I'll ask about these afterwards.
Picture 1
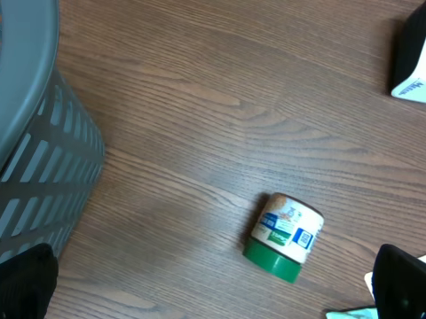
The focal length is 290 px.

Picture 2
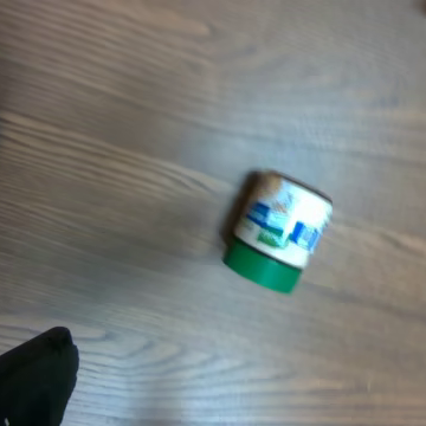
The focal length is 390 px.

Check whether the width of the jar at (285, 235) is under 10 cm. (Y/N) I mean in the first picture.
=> Y.
